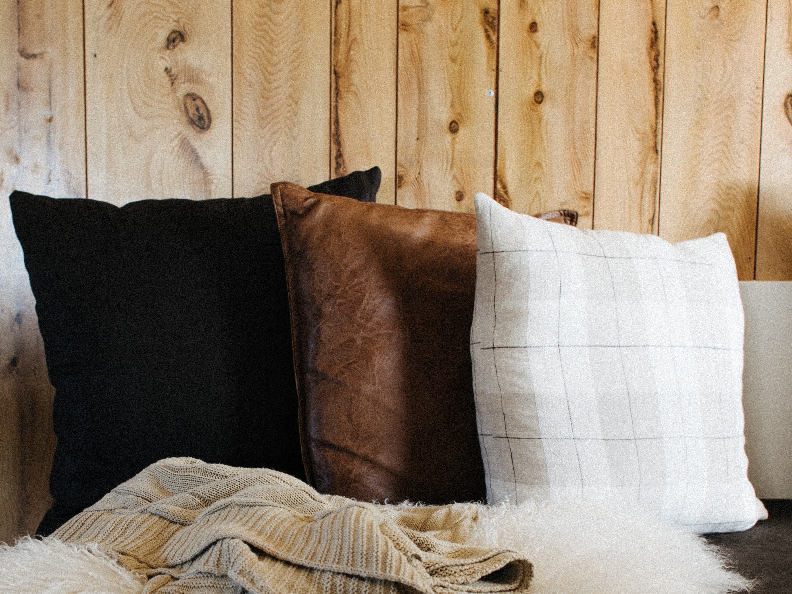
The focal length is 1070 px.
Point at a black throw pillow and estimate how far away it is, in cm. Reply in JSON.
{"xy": [164, 333], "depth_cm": 158.3}
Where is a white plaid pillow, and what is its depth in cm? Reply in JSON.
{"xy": [610, 371], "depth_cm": 143.9}
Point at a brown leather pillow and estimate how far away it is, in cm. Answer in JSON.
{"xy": [383, 346], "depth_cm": 156.2}
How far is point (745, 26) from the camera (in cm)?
203.4
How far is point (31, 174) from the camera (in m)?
1.983
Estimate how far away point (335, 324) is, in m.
1.564
